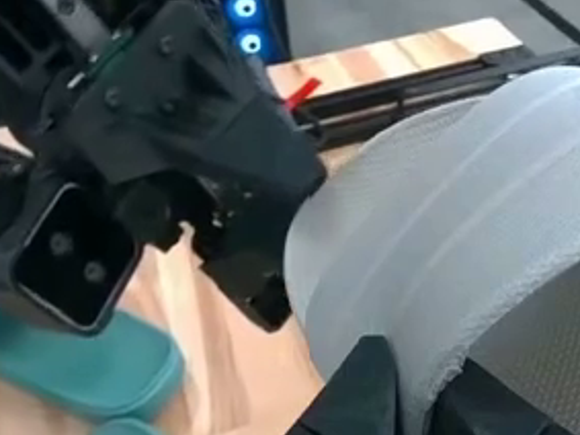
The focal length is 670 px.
Estimate the distance from the camera to the spot at column 527, row 156. A rough figure will do.
Answer: 11cm
What depth does the camera see the spot at column 540, row 423 at? A rough figure will do.
Answer: 7cm
Who's closer to the camera, the spot at column 509, row 284 or the spot at column 58, row 40?
Answer: the spot at column 509, row 284
